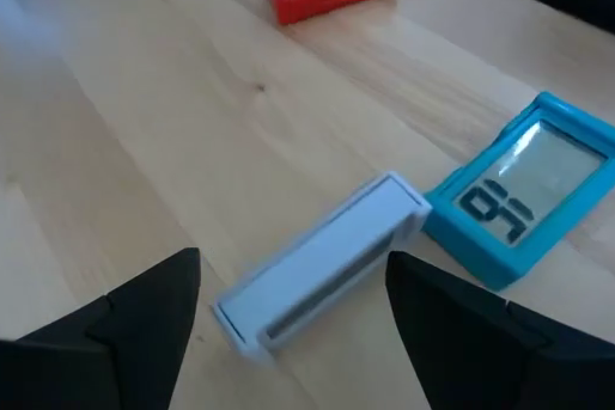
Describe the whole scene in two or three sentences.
Two black gripper fingers reach in from the bottom of the view over a light wooden surface, with a pale, elongated rectangular object between them. To the right is a bright blue-framed device with a gray display showing dark digits. Part of a red object is visible at the top edge, and something dark shows in the top right corner.
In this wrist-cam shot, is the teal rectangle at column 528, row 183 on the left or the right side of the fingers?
right
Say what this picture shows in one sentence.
A pale gray-white rectangular object lies between two black gripper fingers on a light wooden surface, next to a blue-framed device with a digital display.
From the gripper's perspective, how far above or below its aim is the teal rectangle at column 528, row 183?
up 1.9 centimeters
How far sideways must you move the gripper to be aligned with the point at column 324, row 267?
right 0.7 centimeters
